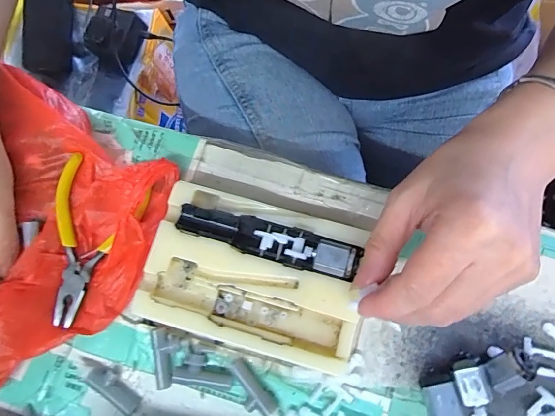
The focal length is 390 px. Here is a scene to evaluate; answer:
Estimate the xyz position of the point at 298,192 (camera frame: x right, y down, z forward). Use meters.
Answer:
(0.016, -0.012, 0.274)

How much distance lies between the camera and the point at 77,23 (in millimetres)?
655

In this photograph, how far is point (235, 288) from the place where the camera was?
0.246 metres

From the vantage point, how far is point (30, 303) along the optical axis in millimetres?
256

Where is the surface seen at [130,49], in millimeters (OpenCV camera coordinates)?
(-229, -248, 611)

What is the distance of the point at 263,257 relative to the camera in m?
0.246

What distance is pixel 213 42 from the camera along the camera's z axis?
34.3cm

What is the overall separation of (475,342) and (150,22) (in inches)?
25.27

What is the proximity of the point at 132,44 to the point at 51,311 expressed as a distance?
0.483 meters

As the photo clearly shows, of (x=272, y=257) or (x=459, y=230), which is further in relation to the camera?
(x=272, y=257)

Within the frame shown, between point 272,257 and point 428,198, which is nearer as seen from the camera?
point 428,198

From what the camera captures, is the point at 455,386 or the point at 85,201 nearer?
the point at 455,386

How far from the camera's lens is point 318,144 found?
0.326 metres

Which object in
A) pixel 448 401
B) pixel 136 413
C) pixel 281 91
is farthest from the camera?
pixel 281 91

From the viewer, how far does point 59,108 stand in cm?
28.2

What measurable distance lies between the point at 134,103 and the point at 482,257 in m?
0.571

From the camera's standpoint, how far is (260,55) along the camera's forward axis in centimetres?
33.3

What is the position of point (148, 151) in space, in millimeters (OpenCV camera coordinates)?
(-95, -42, 290)

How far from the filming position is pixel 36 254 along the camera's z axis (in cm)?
26.5

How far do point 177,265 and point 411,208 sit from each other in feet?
0.496

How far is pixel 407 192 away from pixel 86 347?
9.03 inches

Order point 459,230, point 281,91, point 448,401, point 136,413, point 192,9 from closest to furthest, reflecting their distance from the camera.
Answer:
point 459,230 → point 448,401 → point 136,413 → point 281,91 → point 192,9

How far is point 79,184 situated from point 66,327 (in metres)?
0.096
